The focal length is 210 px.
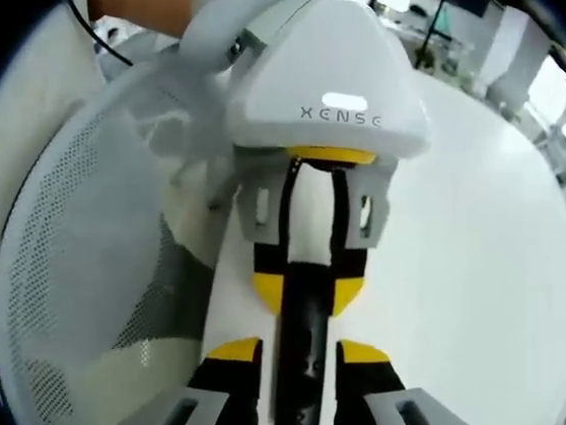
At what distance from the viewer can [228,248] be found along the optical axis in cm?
19.5

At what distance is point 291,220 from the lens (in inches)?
8.33

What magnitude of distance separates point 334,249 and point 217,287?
0.11 m

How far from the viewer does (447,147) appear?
11.23 inches

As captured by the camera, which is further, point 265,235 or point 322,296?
point 322,296

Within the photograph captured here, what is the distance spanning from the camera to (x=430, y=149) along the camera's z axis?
10.88 inches

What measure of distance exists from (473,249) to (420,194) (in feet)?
0.34

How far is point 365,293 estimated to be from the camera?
0.17m

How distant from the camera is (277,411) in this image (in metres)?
0.12

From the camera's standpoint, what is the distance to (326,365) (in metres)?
0.14

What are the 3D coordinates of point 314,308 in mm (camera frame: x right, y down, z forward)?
(25, 76, 157)

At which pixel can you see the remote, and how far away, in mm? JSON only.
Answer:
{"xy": [302, 380], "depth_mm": 126}

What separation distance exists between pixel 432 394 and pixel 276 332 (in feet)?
0.59

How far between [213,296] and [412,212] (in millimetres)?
229

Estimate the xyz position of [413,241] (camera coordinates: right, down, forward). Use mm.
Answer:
(140, 29, 200)

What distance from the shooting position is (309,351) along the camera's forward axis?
13.9 centimetres

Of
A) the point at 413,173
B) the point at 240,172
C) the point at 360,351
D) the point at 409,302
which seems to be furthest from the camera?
the point at 413,173

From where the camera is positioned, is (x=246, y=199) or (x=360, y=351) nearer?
(x=360, y=351)
